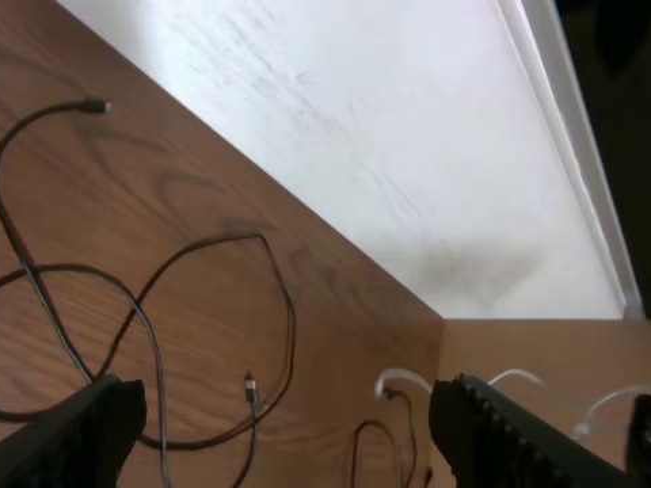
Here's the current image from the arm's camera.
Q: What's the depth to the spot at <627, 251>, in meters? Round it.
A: 0.75
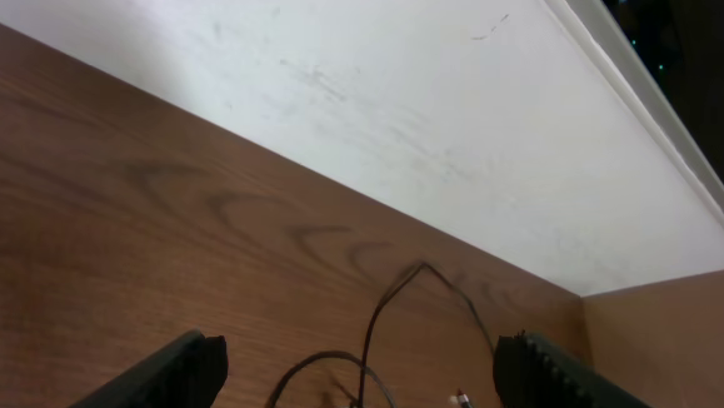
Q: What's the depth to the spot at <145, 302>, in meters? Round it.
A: 0.38
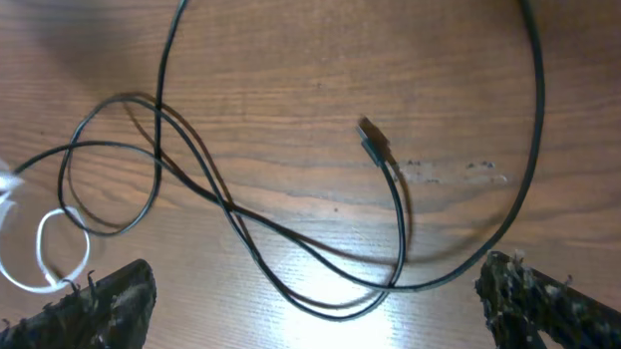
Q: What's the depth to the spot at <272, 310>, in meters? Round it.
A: 0.30
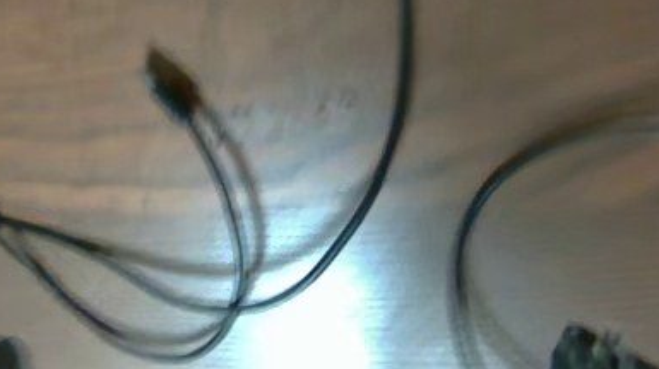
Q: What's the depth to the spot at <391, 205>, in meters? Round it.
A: 0.26
